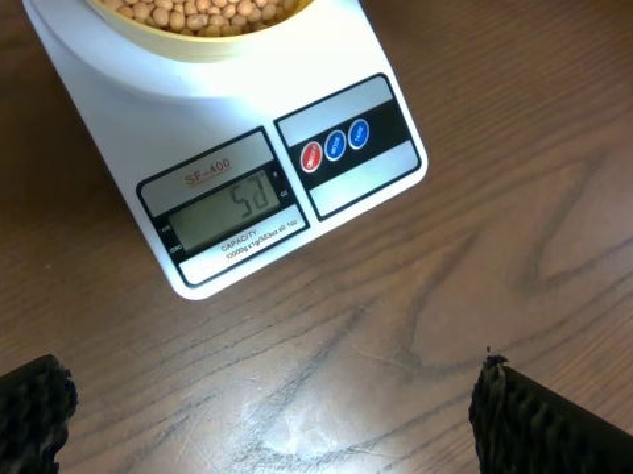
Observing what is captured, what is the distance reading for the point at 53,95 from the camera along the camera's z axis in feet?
0.65

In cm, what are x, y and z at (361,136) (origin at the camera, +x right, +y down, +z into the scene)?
(2.3, -5.2, 22.4)

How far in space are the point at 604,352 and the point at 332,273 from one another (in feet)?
0.62

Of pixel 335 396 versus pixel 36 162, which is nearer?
pixel 36 162

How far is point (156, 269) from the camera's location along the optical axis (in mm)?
208

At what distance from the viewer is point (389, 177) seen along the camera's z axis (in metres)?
0.23

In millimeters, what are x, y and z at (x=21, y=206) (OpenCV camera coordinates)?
(-140, -15, 191)

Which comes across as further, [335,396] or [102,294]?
[335,396]

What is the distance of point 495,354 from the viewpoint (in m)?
0.26

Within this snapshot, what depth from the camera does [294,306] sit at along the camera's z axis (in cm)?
22.8

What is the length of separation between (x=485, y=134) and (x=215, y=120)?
6.58 inches

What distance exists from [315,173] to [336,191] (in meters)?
0.01

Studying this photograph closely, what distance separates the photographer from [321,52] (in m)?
0.22

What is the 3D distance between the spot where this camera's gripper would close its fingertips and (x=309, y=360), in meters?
0.14

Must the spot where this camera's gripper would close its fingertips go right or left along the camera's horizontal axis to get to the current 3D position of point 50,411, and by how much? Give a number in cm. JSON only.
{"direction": "left", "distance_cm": 4.7}

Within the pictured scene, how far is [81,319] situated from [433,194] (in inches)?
7.92

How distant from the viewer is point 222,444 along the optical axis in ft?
0.69

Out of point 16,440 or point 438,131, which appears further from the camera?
point 438,131

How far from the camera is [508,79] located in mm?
278

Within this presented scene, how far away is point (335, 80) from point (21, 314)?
190 millimetres

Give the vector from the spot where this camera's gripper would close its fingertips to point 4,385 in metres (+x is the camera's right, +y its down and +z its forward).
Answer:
(-0.047, -0.007, -0.023)

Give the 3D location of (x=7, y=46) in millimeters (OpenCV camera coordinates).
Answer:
(-150, -92, 193)

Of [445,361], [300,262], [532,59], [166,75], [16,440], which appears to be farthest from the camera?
[532,59]

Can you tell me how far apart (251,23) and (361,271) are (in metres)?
0.14

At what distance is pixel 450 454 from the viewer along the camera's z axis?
250 millimetres

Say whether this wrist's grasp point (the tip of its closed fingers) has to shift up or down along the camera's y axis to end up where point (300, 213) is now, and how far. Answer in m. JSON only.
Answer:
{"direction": "up", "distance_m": 0.045}

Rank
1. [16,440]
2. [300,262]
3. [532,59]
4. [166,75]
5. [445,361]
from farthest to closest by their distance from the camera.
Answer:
1. [532,59]
2. [445,361]
3. [300,262]
4. [166,75]
5. [16,440]
